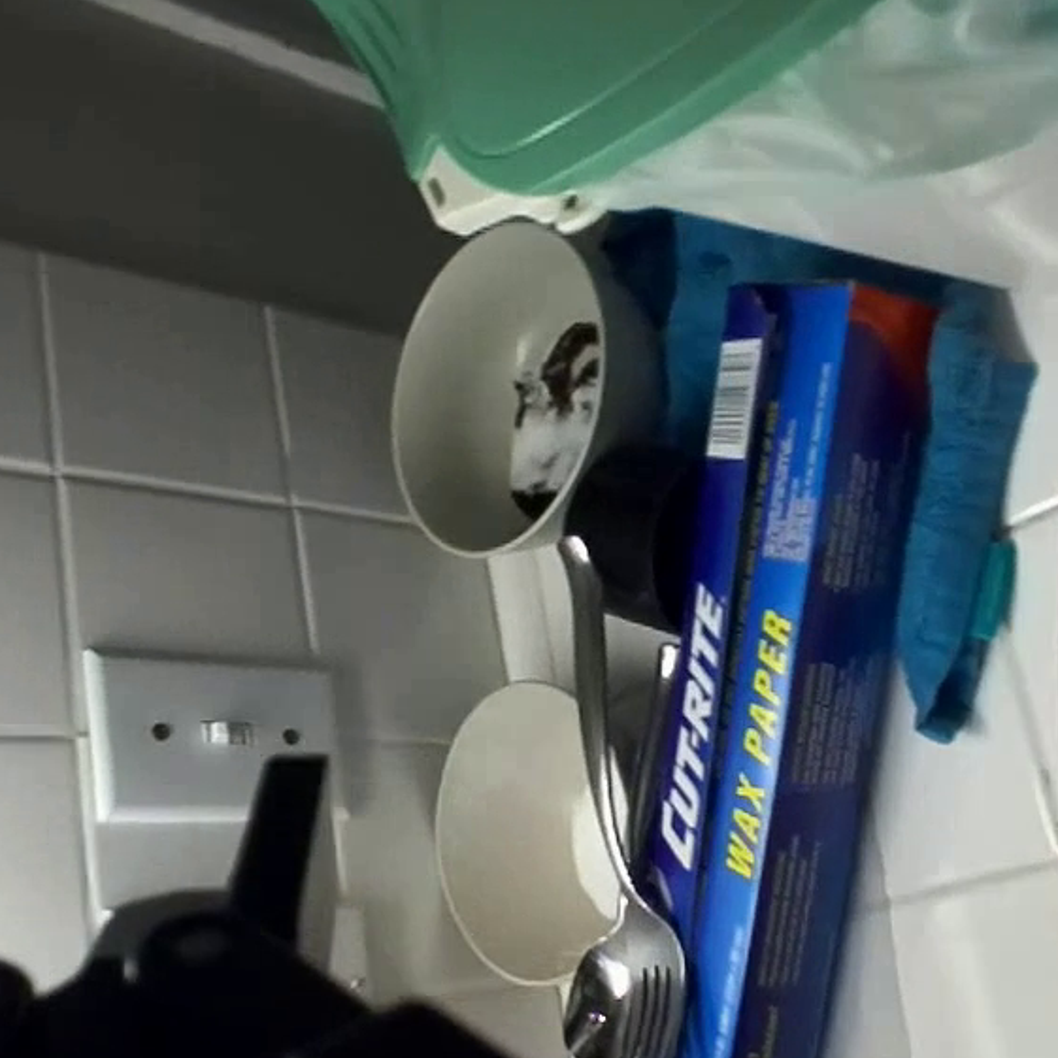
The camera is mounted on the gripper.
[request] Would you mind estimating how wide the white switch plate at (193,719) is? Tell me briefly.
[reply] Approximately 0.065 m.
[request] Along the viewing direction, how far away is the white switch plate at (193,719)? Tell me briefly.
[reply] Close to 0.561 m.
